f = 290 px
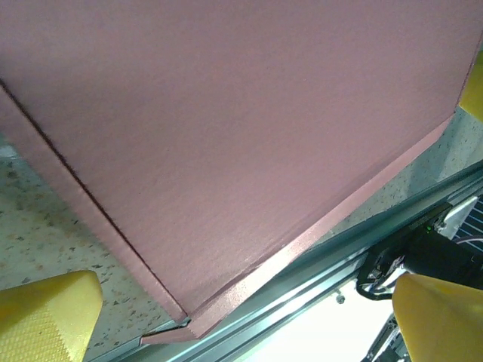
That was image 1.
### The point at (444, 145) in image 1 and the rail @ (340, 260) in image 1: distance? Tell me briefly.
Somewhere around 15.8 centimeters.

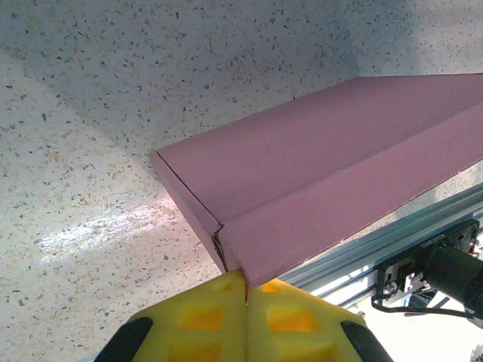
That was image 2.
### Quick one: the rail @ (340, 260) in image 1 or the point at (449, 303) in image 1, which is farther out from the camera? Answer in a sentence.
The farther one is the rail @ (340, 260) in image 1.

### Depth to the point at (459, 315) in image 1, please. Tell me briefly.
About 6.5 centimeters.

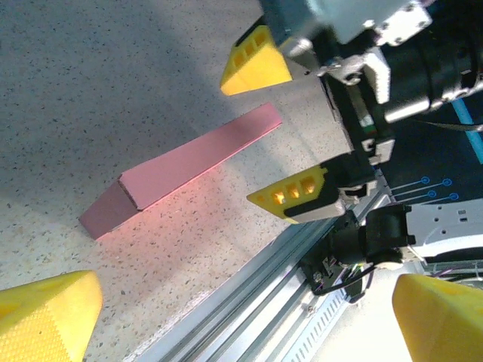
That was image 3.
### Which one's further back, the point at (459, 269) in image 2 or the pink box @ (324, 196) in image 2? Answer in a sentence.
My answer is the point at (459, 269) in image 2.

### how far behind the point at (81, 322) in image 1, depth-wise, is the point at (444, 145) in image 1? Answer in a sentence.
The point at (444, 145) in image 1 is 20.9 centimeters farther back.

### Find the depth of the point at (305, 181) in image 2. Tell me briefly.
Estimated at 11.3 centimeters.

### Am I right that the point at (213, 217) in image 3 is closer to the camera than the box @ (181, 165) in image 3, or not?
no

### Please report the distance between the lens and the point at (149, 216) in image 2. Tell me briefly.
Looks like 22.2 centimeters.

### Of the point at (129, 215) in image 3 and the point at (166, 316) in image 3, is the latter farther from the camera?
yes

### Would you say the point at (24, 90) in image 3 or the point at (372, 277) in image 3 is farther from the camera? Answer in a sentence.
It's the point at (372, 277) in image 3.

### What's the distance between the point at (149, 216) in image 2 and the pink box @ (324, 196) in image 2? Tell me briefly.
Estimated: 15.4 centimeters.

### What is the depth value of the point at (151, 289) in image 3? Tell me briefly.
Approximately 31.7 centimeters.

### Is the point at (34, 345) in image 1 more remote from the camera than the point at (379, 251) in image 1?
no

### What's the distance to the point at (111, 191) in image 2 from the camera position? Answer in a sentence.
The depth is 20.4 centimeters.

